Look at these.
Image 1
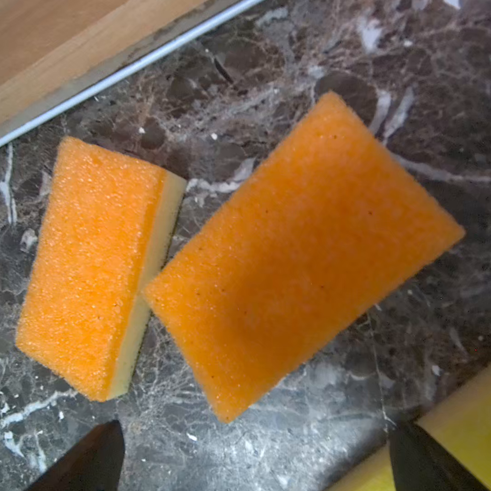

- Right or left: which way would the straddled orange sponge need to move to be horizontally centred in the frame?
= left
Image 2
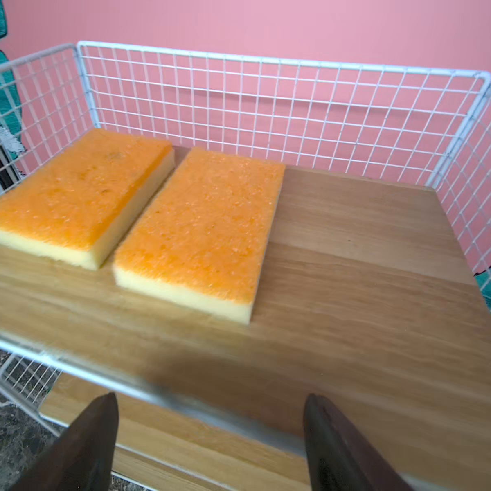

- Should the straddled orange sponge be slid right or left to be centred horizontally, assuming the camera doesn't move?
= right
